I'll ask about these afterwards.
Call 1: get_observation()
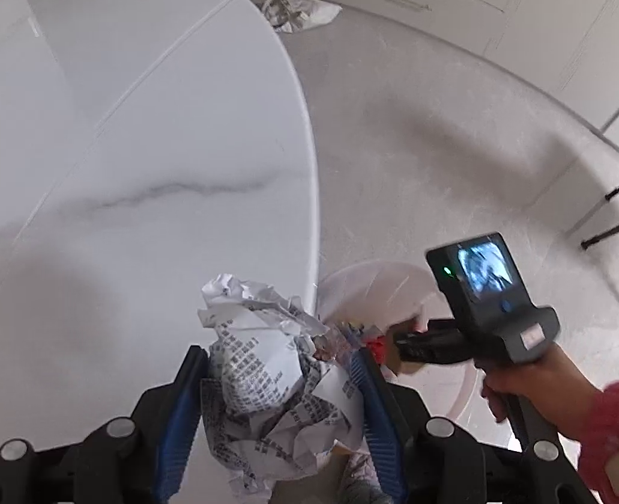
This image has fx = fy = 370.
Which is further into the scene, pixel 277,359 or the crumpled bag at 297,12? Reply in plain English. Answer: The crumpled bag at 297,12 lies farther out.
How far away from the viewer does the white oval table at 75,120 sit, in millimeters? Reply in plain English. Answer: 262 mm or so.
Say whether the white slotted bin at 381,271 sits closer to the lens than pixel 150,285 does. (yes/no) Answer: No.
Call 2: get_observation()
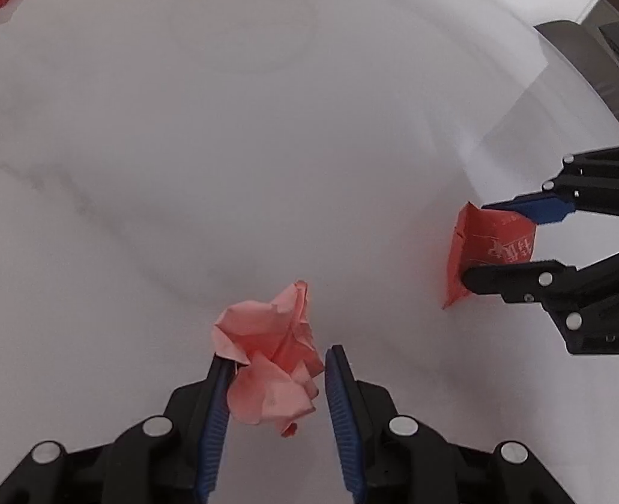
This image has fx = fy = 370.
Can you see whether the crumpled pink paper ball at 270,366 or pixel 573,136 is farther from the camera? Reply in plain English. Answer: Farther: pixel 573,136
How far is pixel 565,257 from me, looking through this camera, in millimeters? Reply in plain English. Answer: 243 mm.
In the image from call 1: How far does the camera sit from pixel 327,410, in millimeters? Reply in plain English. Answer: Close to 90 mm.
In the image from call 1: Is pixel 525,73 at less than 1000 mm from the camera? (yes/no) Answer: No.
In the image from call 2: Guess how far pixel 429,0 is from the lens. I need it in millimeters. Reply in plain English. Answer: Roughly 396 mm from the viewpoint.
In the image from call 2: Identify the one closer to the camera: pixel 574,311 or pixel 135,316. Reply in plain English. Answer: Pixel 574,311.
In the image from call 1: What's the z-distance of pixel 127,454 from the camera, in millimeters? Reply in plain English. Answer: Approximately 63 mm.
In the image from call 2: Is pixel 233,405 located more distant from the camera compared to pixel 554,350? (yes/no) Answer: No.
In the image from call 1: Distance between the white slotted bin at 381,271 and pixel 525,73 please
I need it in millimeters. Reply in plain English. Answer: My estimate is 1653 mm.
